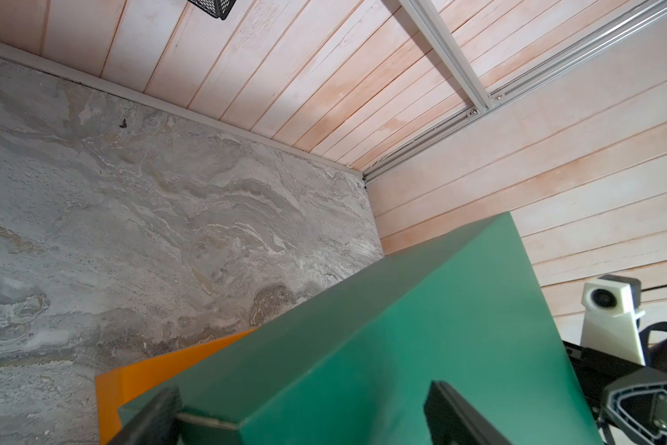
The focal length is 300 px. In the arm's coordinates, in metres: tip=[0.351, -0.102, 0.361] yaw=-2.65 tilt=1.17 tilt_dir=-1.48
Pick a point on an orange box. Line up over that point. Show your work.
Orange box: at (127, 381)
Where the gripper would land: (306, 395)
Error right in the image ≈ 0.003 m
Error up in the image ≈ 0.020 m
Image right, in the arm's axes = (cos(yaw), sin(yaw)) = (cos(-2.65), sin(-2.65)) = (-0.882, -0.472)
Image up, in the arm's axes = (-sin(yaw), cos(yaw)) = (0.472, -0.882)
Move = error right · image right + error up · image up = 0.003 · (-0.882, -0.472) + 0.020 · (0.472, -0.882) = (0.007, -0.019) m
New position = tip + move = (0.351, -0.102) + (0.007, -0.019) = (0.358, -0.121) m
Distance to move = √(0.007² + (-0.019)²) = 0.02025 m
Lined up to begin with (within 0.02 m)? 0.02025 ≥ 0.02, so no
